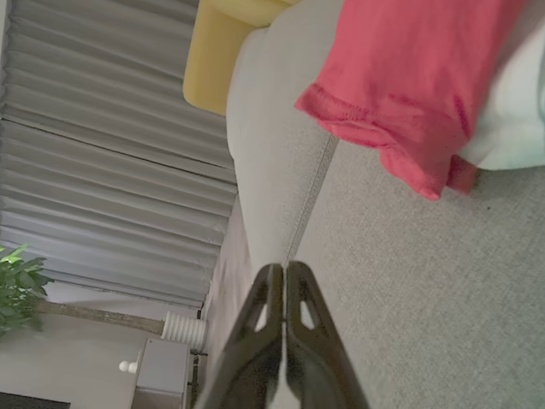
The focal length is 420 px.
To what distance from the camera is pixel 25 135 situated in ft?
11.694

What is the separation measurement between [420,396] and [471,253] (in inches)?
2.62

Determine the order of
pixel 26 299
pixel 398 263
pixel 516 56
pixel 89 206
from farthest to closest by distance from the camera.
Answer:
pixel 89 206
pixel 26 299
pixel 398 263
pixel 516 56

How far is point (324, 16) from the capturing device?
0.673 m

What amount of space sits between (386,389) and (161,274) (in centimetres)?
408.7

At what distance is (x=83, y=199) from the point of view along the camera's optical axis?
12.383 ft

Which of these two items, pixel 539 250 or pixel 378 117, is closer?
pixel 539 250

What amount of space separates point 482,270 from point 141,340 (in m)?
3.768

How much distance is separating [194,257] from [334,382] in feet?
13.416

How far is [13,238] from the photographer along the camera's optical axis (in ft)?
12.535

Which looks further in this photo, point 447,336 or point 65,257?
point 65,257

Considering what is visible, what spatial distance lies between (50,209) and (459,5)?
4153 mm

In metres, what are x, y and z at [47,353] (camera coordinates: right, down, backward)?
(-1.692, 1.122, -3.098)

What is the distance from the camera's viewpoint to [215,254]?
406.8 centimetres

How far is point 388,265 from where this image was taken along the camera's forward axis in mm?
229

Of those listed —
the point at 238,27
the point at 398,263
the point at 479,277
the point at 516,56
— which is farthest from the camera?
the point at 238,27

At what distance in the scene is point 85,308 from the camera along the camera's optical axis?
343.0 cm

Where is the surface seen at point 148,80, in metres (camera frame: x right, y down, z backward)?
(-1.003, -0.995, -3.539)

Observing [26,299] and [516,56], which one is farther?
[26,299]

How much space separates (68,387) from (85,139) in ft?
6.470

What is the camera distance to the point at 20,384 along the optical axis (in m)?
2.784

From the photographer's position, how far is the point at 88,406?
109.78 inches

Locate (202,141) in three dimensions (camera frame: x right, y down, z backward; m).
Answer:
(-0.605, -0.538, -3.734)
